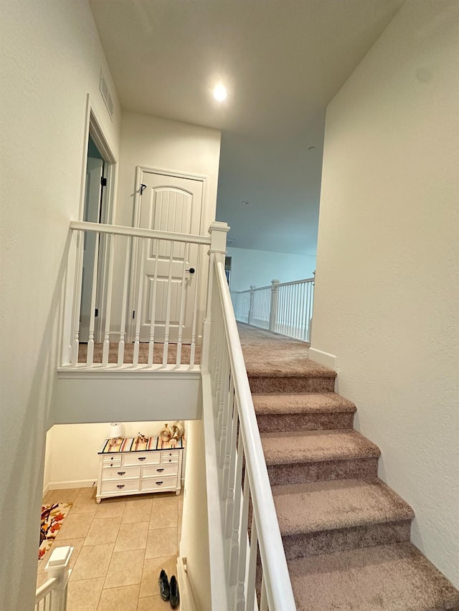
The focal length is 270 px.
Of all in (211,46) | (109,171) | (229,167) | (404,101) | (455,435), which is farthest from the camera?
(229,167)

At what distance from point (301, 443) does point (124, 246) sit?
100 inches

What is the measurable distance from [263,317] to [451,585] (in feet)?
16.0

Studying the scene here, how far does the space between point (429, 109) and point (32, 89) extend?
6.64ft

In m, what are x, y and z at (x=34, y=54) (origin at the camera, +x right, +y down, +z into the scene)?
(-0.87, -1.12, 1.20)

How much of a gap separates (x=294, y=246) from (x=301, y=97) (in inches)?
229

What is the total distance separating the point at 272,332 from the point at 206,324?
330 cm

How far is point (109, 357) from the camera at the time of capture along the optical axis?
6.98 feet

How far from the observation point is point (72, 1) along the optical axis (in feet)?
5.16

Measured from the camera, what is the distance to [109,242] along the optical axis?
2.62 m

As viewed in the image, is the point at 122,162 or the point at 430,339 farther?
the point at 122,162

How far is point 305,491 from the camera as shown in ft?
4.86

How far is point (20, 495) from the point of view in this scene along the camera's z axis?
1333 millimetres

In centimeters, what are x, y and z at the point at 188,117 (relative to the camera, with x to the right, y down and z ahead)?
(-46, -209, 298)

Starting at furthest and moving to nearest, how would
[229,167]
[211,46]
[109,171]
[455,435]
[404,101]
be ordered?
[229,167]
[109,171]
[211,46]
[404,101]
[455,435]

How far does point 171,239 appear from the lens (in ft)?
6.24

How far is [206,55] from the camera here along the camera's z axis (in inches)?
85.1

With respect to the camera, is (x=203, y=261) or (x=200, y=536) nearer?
(x=200, y=536)

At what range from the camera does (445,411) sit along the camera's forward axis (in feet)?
4.19

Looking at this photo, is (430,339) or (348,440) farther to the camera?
(348,440)

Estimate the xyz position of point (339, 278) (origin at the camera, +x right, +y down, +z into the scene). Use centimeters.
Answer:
(90, -22, 220)

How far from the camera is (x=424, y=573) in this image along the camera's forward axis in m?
1.22

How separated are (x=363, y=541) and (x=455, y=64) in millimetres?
2457
